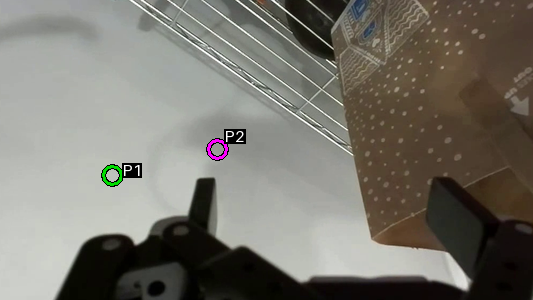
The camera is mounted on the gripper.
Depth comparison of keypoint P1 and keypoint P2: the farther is keypoint P2.
